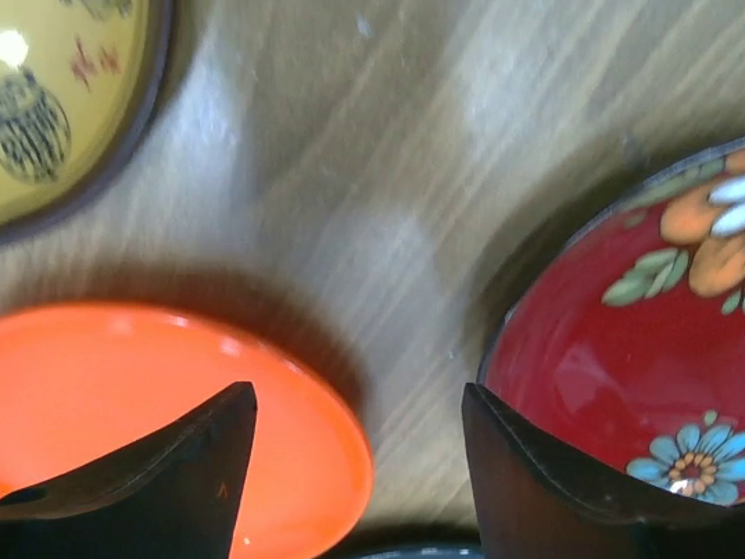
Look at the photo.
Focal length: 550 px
Within 0.04 meters, is the end effector aimed at the yellow-patterned plate @ (49, 70)?
no

Tell me how far the end effector's fingertips are from the glossy red floral plate @ (662, 347). Round it.
Around 0.10 meters to the glossy red floral plate @ (662, 347).

What's the forward offset of the yellow-patterned plate @ (49, 70) from the fingertips along the tool axis? Round it.
Approximately 0.04 meters.

